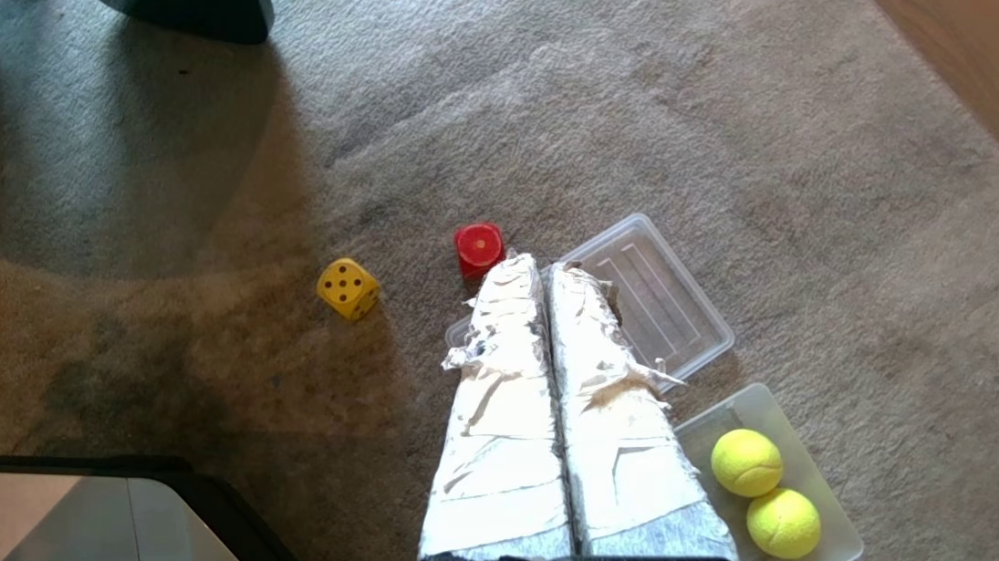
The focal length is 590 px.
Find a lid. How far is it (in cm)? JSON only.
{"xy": [673, 301], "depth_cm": 65.7}
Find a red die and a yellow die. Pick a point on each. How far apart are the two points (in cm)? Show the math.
Red die: pixel (480, 248), depth ≈ 62.6 cm
Yellow die: pixel (348, 289), depth ≈ 61.4 cm
Difference in the image plane ≈ 14.3 cm
Depth difference = 62.6 - 61.4 = 1.2 cm
Straight-line distance = sqrt(difference in the image plane^2 + depth difference^2) = sqrt(14.3^2 + 1.2^2) = 14.4 cm
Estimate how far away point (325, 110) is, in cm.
71.9
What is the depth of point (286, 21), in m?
0.75
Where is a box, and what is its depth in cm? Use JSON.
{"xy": [827, 547], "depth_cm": 55.6}
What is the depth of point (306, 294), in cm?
66.6
